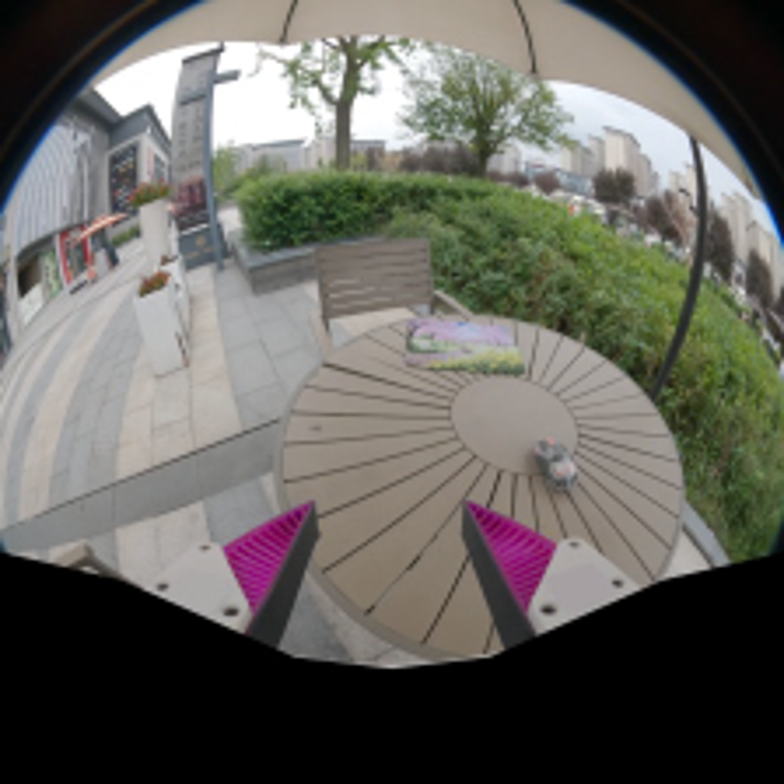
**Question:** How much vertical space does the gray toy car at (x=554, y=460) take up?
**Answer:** It stands 26 mm high.

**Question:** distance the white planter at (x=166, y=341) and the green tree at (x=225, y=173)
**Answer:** ~3864 mm

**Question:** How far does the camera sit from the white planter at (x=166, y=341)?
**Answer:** 1819 mm or so.

